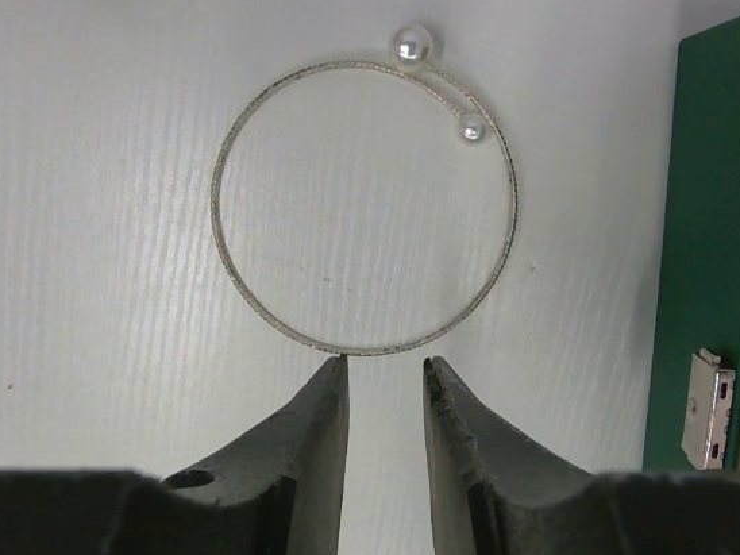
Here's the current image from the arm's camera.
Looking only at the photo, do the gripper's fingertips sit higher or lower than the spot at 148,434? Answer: higher
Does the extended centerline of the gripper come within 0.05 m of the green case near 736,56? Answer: no
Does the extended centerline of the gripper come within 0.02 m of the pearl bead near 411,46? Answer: no
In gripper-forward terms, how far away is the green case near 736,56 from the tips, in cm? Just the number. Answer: 7.5
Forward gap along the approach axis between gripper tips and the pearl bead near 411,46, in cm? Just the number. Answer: 10.6
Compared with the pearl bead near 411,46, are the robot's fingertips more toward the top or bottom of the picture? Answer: bottom
